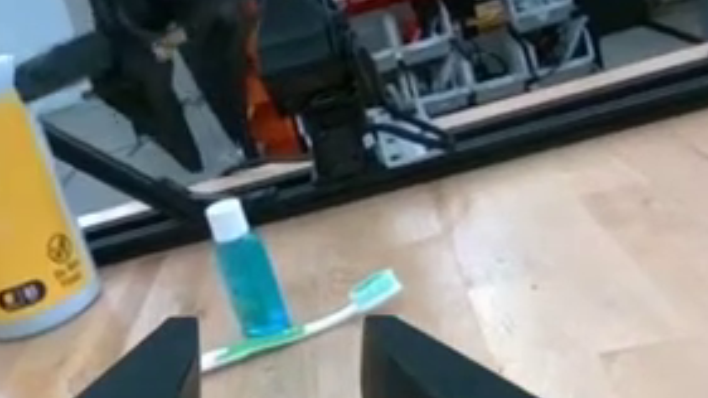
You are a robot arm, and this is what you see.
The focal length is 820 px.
- What's the distance to the spot at pixel (696, 338) from the camera position, in centimeters?
- approximately 41.9 cm
- When you look at this photo, can you tell me which of the two, the spot at pixel (285, 187) or the spot at pixel (275, 386), is positioned farther away from the camera that took it?
- the spot at pixel (285, 187)
- Which one is farther, camera-wise: the spot at pixel (588, 18) or the spot at pixel (172, 41)?
- the spot at pixel (588, 18)
- The spot at pixel (679, 306) and the spot at pixel (540, 21): how much farther off is the second one, in centimeters?
- approximately 179.6 cm
- How far off is the spot at pixel (275, 386) from the spot at pixel (172, 41), in centimeters?
- approximately 20.4 cm
